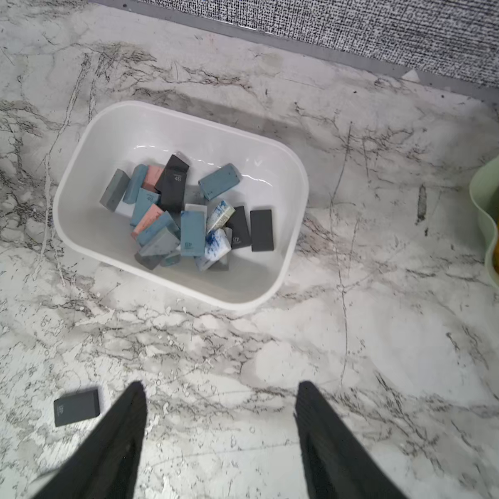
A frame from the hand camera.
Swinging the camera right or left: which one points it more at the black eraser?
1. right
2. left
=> 2
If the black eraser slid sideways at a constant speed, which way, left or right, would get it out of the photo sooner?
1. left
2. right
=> 1
